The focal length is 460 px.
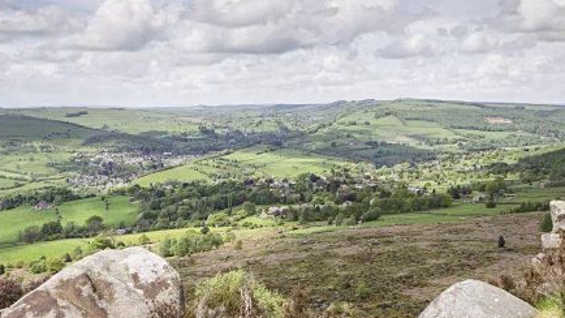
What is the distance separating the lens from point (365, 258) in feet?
227

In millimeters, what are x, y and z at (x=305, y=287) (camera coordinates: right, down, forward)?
(2824, 15708, 54575)

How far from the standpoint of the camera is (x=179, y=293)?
46.1 ft

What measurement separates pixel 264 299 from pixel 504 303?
16.3 m

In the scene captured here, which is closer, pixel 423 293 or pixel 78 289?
pixel 78 289

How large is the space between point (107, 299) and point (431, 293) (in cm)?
3420

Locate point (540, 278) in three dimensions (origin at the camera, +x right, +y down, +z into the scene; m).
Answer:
(10.97, 5.06, 18.28)

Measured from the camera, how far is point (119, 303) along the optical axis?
41.5 feet

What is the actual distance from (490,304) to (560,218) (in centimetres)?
2459

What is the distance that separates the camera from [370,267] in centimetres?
6119

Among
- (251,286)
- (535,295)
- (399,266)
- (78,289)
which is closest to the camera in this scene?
(78,289)

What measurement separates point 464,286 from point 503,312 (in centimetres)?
154

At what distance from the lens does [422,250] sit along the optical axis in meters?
68.0

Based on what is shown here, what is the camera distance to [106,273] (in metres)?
13.6

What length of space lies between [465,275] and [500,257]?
436 inches

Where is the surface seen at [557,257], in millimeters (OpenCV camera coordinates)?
(13360, 4773, 20895)

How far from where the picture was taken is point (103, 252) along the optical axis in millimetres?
14881

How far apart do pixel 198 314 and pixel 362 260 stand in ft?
195

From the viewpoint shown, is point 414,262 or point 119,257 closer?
point 119,257

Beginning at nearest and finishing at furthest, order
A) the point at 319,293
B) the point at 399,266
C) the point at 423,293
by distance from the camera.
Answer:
the point at 423,293 → the point at 319,293 → the point at 399,266

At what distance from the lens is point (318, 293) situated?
164 feet

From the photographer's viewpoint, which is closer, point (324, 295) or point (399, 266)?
point (324, 295)

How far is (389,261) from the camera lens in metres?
63.8
